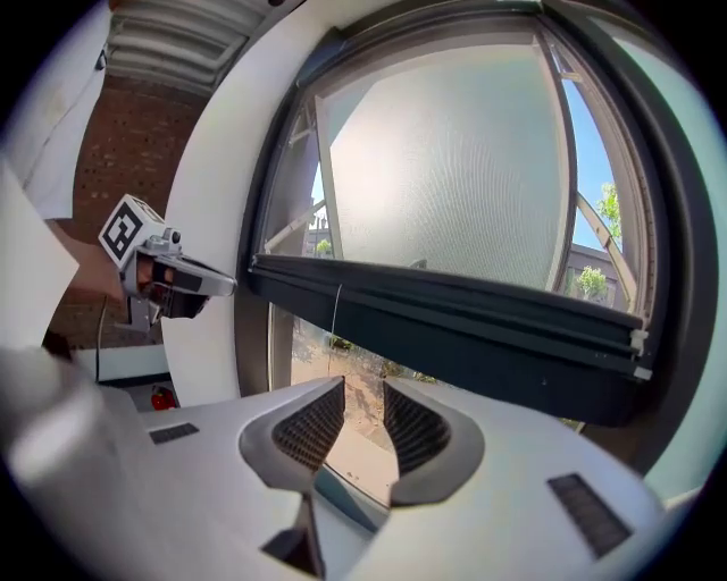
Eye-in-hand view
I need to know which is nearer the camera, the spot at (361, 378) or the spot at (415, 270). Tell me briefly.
The spot at (415, 270), by the look of it.
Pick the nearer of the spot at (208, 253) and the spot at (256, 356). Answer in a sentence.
Pretty sure it's the spot at (208, 253).
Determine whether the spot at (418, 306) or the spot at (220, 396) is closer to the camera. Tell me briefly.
The spot at (418, 306).
